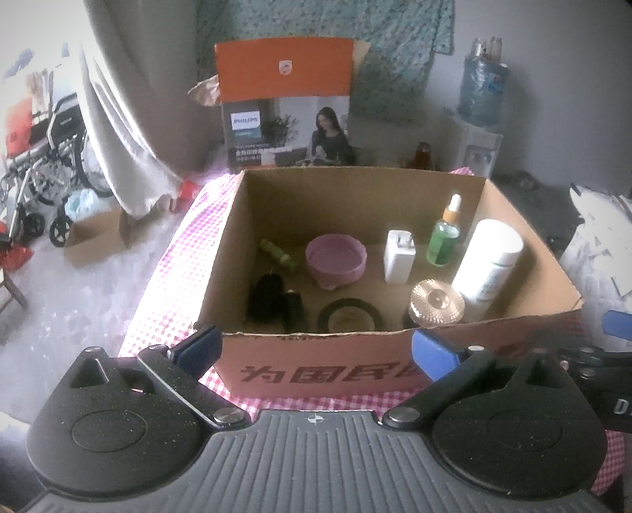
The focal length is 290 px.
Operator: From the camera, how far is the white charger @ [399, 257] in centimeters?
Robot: 30.6
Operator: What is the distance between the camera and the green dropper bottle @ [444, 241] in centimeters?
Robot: 32.7
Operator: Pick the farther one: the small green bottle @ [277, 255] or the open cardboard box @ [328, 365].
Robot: small green bottle
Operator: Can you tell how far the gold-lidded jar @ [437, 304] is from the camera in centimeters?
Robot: 25.7
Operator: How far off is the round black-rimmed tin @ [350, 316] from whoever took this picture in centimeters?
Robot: 28.5
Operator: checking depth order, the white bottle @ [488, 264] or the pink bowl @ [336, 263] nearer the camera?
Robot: white bottle
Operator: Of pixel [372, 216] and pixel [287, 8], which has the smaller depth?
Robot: pixel [372, 216]
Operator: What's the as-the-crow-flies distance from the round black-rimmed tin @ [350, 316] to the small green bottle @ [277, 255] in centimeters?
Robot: 11.7
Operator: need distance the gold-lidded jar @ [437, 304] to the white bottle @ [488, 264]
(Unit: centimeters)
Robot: 6.1
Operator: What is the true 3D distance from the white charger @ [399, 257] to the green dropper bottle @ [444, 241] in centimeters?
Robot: 7.0
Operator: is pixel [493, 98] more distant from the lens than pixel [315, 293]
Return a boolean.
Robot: true
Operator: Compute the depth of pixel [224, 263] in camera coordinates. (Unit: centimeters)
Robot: 22.4
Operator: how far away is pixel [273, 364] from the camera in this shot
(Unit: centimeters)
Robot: 18.3
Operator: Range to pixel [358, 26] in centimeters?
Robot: 113.0
